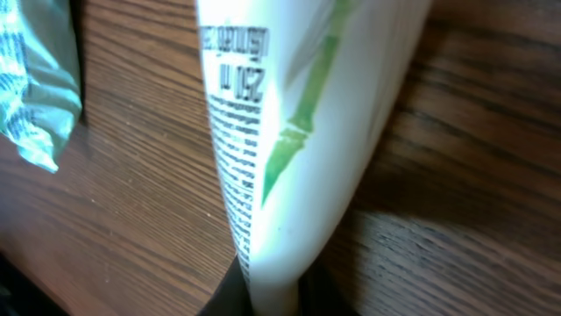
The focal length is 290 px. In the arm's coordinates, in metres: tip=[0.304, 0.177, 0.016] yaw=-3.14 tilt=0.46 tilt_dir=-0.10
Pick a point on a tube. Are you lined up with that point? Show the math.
Tube: pixel (304, 60)
Spot straight below the gripper: (306, 219)
Error right in the image ≈ 0.010 m
Error up in the image ≈ 0.064 m
Image right, in the arm's axes = (cos(yaw), sin(yaw)) = (cos(-3.14), sin(-3.14)) = (-1.000, -0.002)
Image up, in the arm's axes = (-sin(yaw), cos(yaw)) = (0.002, -1.000)
Move = error right × image right + error up × image up = 0.010 × (-1.000, -0.002) + 0.064 × (0.002, -1.000) = (-0.010, -0.064) m
Target = tip + move = (0.304, 0.177) + (-0.010, -0.064) = (0.294, 0.113) m
Distance to move = √((-0.010)² + (-0.064)²) = 0.065 m
Lined up (within 0.02 m)? 0.065 ≥ 0.02, so no
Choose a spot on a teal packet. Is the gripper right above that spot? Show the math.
Teal packet: pixel (39, 66)
Spot straight below the gripper: (306, 219)
Error right in the image ≈ -0.132 m
Error up in the image ≈ 0.057 m
Image right, in the arm's axes = (cos(yaw), sin(yaw)) = (cos(-3.14), sin(-3.14)) = (-1.000, -0.002)
Image up, in the arm's axes = (-sin(yaw), cos(yaw)) = (0.002, -1.000)
Move = error right × image right + error up × image up = -0.132 × (-1.000, -0.002) + 0.057 × (0.002, -1.000) = (0.132, -0.057) m
Target = tip + move = (0.304, 0.177) + (0.132, -0.057) = (0.436, 0.120) m
Distance to move = √(0.132² + (-0.057)²) = 0.144 m
Lined up (within 0.02 m)? 0.144 ≥ 0.02, so no
